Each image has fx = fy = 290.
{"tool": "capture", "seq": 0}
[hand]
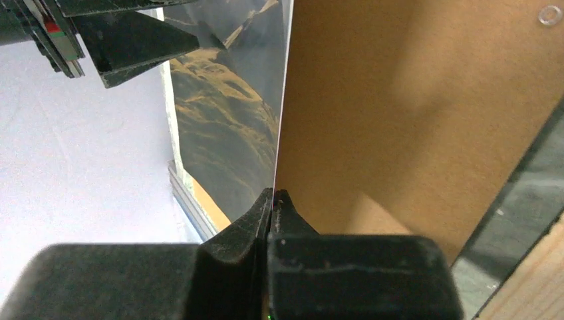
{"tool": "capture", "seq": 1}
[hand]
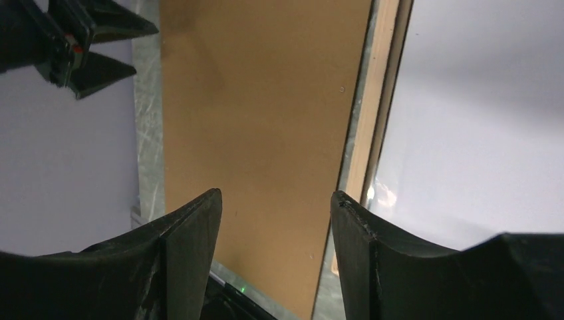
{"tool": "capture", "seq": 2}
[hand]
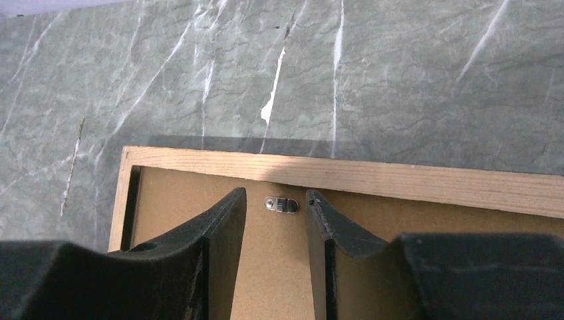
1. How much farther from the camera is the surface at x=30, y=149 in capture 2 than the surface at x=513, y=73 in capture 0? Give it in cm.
25.6 centimeters
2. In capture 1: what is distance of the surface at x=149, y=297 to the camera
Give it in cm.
7.1 centimeters
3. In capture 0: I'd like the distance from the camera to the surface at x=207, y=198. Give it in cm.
37.2 centimeters
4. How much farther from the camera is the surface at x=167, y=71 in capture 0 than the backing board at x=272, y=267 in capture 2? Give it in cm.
20.0 centimeters
